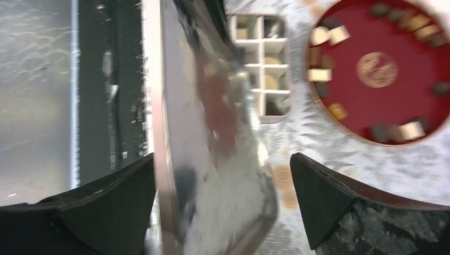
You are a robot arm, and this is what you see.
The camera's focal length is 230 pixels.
Right now, the chocolate at 322,87 is thirteen inches from the gripper tips.
To line the gripper up with the red plate at 389,104, it needs to move twelve inches right.
